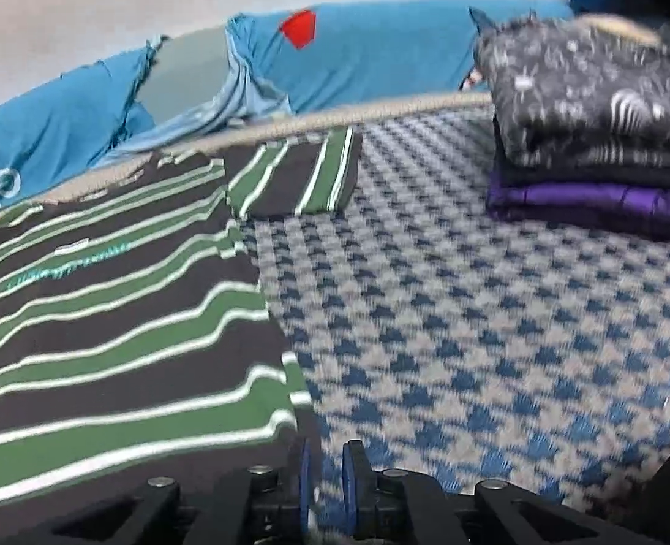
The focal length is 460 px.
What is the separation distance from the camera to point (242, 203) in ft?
1.326

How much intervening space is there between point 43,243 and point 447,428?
0.447 m

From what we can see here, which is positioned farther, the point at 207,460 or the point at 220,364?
the point at 220,364

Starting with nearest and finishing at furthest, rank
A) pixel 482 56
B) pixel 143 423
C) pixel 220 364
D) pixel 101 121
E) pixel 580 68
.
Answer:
pixel 143 423
pixel 220 364
pixel 580 68
pixel 482 56
pixel 101 121

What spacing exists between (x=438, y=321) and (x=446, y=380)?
0.144 ft

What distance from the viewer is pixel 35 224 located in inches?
18.28

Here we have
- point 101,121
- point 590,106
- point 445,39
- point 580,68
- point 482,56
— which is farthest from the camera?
point 445,39

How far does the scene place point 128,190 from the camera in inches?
19.19

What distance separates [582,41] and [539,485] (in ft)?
1.192

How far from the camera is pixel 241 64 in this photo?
0.556 metres

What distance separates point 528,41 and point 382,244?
23.3 centimetres

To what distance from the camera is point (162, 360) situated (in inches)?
9.76

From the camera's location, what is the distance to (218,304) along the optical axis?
0.900ft

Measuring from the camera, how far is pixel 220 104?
0.561 metres

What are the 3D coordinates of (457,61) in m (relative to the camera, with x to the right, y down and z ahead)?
(0.180, -0.318, 0.611)

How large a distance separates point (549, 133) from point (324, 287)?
0.192 m

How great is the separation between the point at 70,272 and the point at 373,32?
49.7cm

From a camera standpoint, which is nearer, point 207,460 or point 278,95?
point 207,460

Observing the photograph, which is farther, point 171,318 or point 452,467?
point 171,318

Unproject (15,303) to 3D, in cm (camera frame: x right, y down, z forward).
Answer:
(-28.8, 1.7, 33.9)

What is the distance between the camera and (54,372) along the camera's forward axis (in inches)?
9.82

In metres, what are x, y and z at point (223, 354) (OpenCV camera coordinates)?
(-0.061, 0.044, 0.241)

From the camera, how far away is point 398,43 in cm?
59.2
